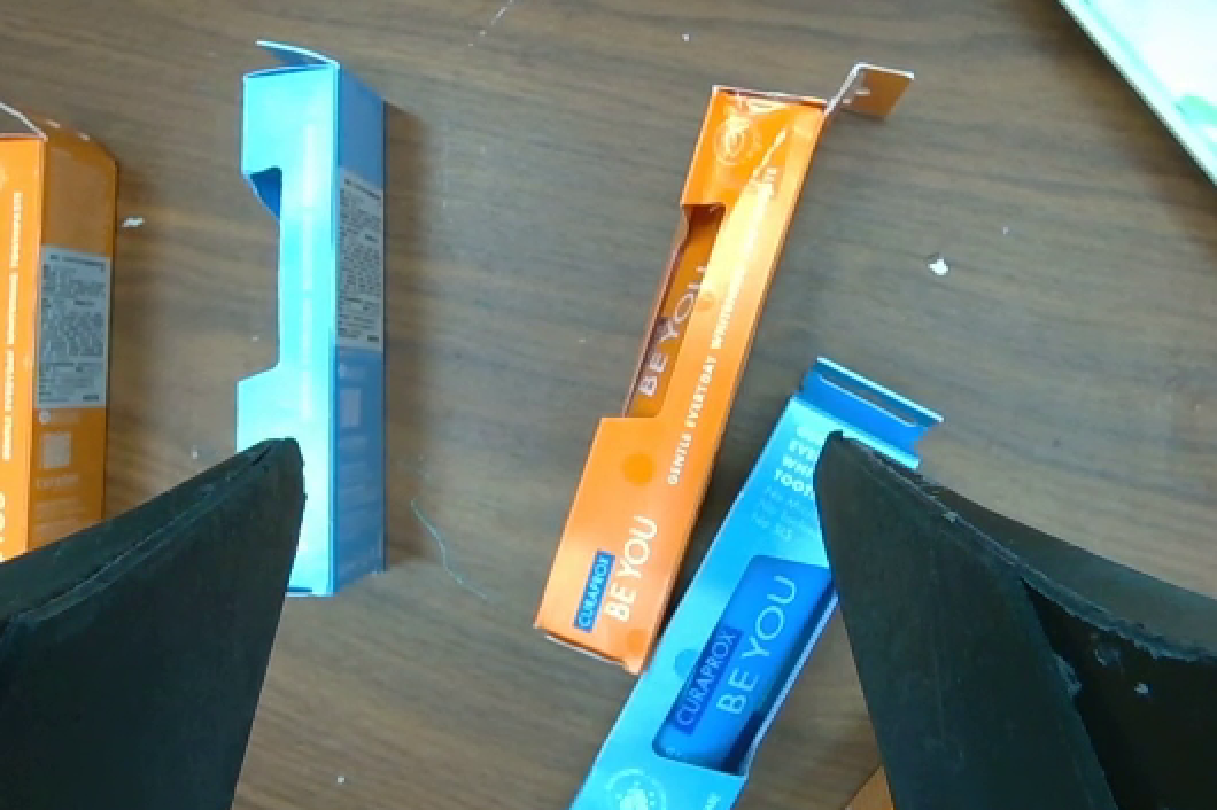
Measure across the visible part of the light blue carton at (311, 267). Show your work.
Actual size ~ 16.4 cm
Endpoints: (311, 51), (311, 595)
Size in the image = 595 - 51 = 544 px
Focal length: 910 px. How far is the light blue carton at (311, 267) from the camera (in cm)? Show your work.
Distance = focal length * actual size / size in the image = 910 * 16.4 / 544 = 27.4 cm
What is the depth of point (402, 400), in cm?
30.0
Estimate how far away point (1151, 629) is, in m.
0.07
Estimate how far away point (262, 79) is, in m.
0.28
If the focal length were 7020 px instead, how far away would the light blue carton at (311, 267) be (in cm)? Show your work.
Distance = focal length * actual size / size in the image = 7020 * 16.4 / 544 = 211.6 cm
